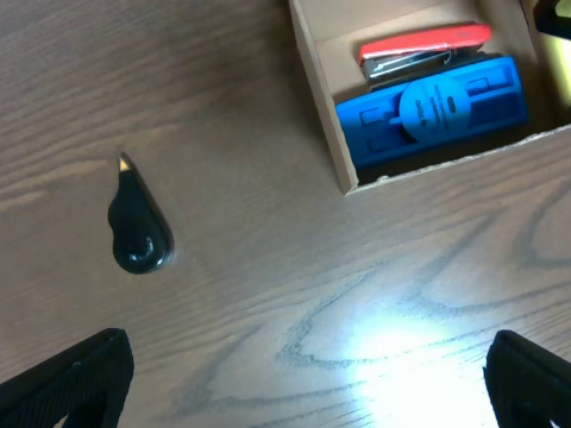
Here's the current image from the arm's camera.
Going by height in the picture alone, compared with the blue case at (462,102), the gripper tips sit lower.
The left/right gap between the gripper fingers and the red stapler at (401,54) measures 7.6 centimeters to the right.
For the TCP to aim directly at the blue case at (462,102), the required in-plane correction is 11.9 centimeters to the right and 2.0 centimeters up.
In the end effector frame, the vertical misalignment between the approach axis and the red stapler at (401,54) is 5.3 centimeters up.
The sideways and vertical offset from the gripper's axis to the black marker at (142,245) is 13.1 centimeters to the left and 8.7 centimeters down.
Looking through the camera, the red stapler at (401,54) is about 30.2 centimeters away.
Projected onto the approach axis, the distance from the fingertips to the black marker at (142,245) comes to 19.7 centimeters.
